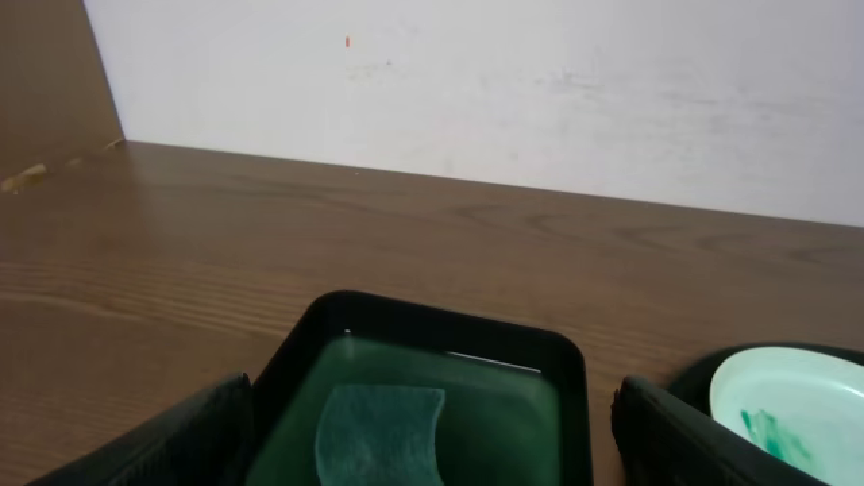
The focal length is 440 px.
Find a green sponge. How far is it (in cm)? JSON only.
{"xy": [380, 419], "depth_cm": 24.6}
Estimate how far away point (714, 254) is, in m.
0.48
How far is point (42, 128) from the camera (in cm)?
53.7
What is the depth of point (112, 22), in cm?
56.8
